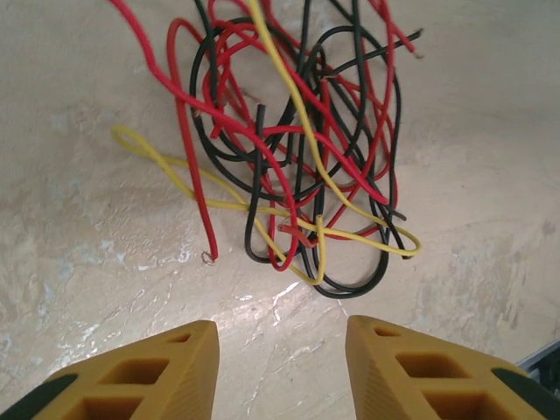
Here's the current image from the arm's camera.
Is point (521, 194) farther from the camera than point (44, 115), or is it the other way around? point (521, 194)
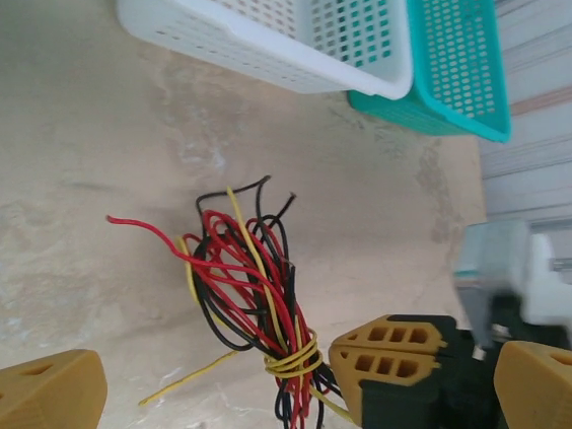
Is point (130, 131) farther from the camera than point (470, 314), or is it the other way around? point (130, 131)
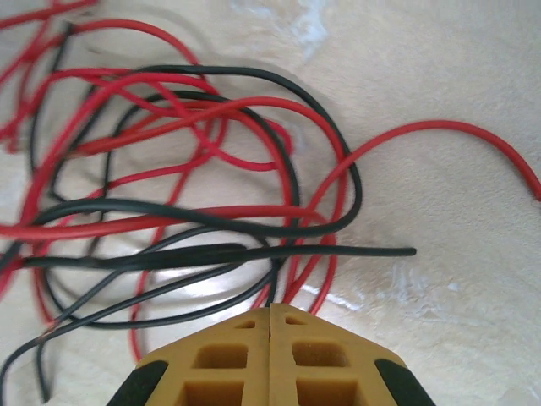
Is point (132, 251) farther from the camera than point (465, 194), or is it the other way around? point (132, 251)
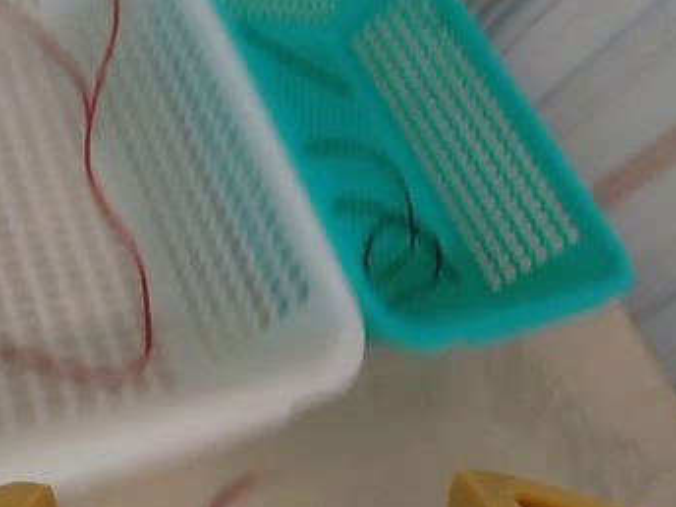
Is point (205, 366) farther from the camera than point (380, 32), or is it the other way around? point (380, 32)
